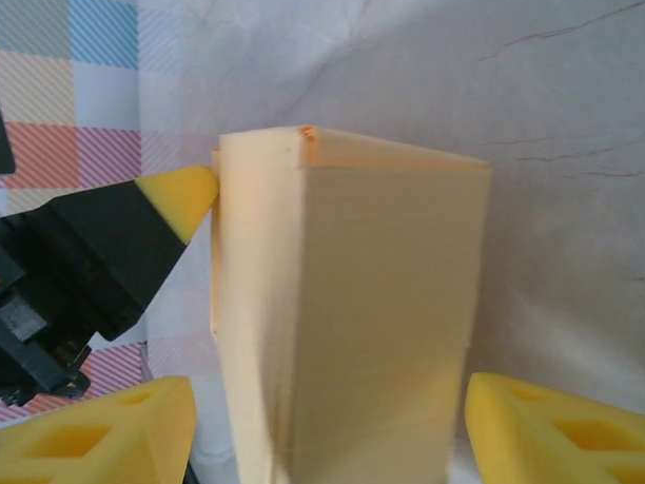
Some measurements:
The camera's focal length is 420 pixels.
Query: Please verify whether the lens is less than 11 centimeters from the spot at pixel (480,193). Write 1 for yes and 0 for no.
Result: 1
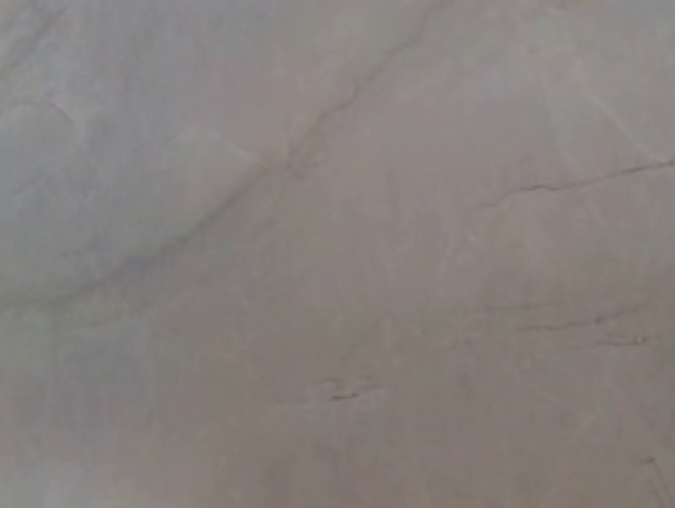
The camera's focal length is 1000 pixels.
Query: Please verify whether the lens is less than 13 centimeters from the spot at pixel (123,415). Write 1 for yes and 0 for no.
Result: 0
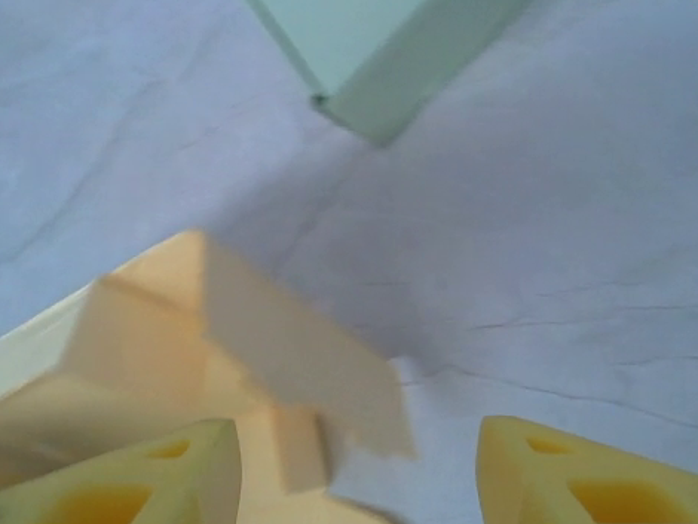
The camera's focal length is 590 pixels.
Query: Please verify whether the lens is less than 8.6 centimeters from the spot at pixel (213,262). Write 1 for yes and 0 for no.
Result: 0
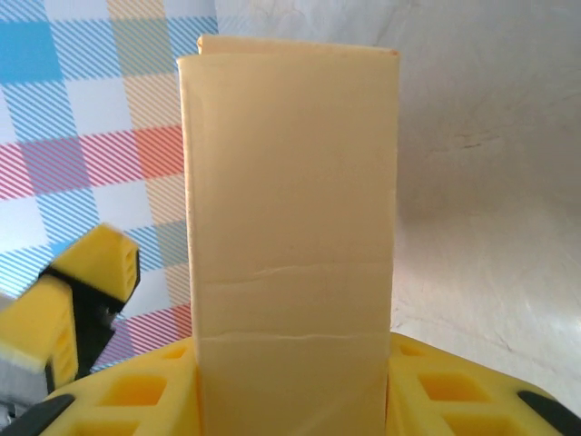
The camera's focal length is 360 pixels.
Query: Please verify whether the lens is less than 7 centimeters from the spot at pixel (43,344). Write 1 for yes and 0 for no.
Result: 0
